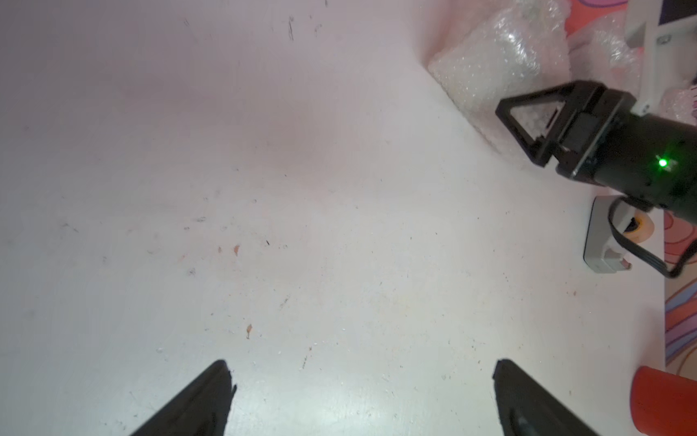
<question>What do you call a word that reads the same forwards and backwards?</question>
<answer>A palindrome</answer>
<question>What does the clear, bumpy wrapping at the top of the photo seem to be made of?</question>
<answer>Thin plastic</answer>
<question>Depth estimate for the matte counter @ <264, 194>, please. Reply in plain English.</question>
<answer>Maybe 9.4 in.</answer>
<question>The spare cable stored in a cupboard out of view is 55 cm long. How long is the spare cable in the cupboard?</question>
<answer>55 cm</answer>
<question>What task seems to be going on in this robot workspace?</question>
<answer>Possibly packing or unpacking items</answer>
<question>Report the depth value at point <647, 228>. Reply in plain English.</question>
<answer>Point <647, 228> sits about 15.1 in away.</answer>
<question>Could you tell me how far apart the matte counter @ <264, 194> and point <429, 139> really are? Reply in plain English.</question>
<answer>My estimate is 7.6 in.</answer>
<question>quick q: point <293, 106> under 8 in from the cam? True or false?</question>
<answer>false</answer>
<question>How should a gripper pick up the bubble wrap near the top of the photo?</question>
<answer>Pinch a loose edge or fold gently so that it doesn't slip or tear.</answer>
